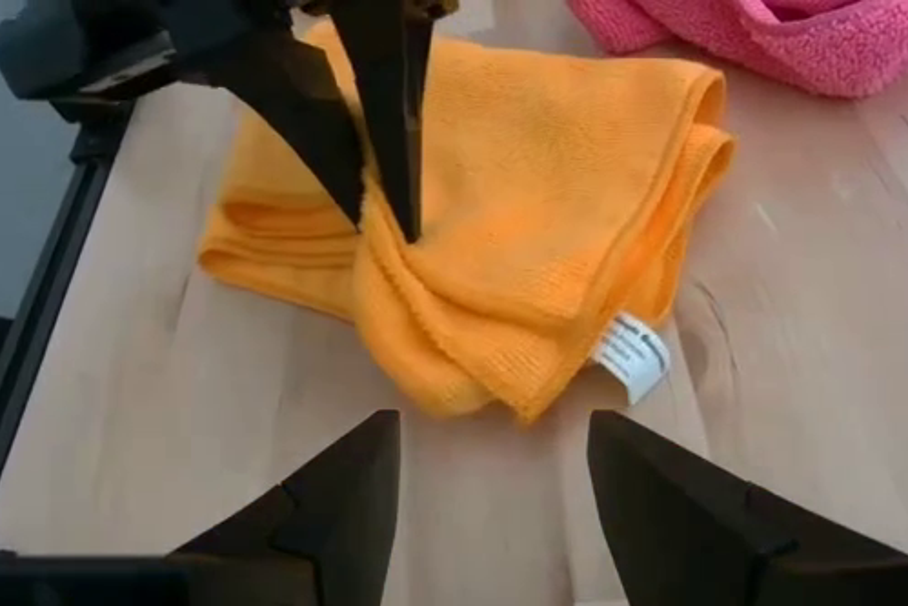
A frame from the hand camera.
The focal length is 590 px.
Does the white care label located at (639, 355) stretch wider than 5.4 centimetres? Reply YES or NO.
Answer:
NO
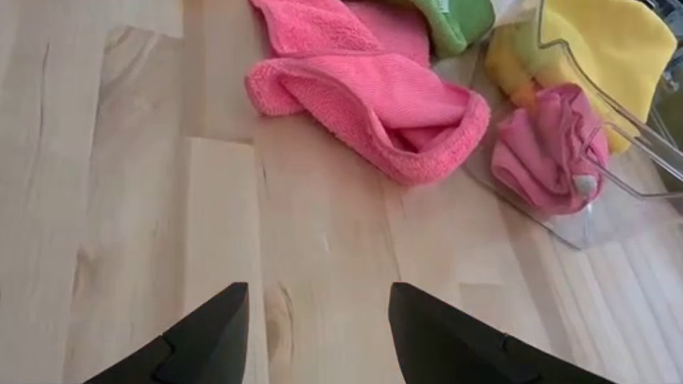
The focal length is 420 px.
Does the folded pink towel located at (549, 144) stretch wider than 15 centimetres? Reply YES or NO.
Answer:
NO
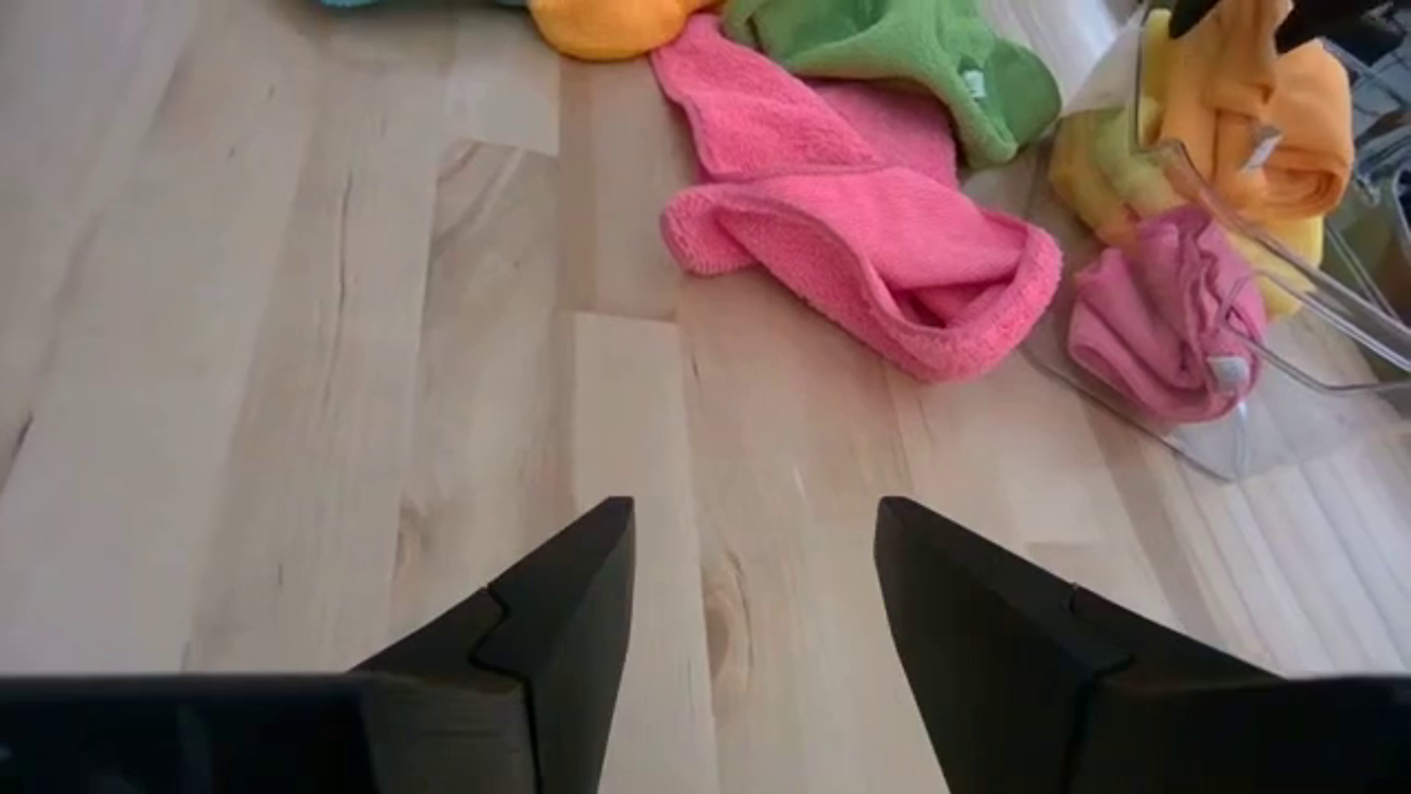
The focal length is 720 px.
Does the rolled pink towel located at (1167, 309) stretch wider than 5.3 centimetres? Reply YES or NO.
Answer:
YES
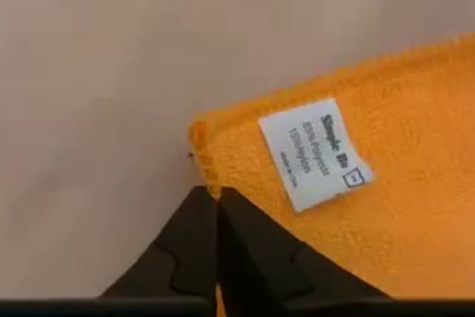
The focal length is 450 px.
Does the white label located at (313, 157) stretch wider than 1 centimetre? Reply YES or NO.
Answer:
YES
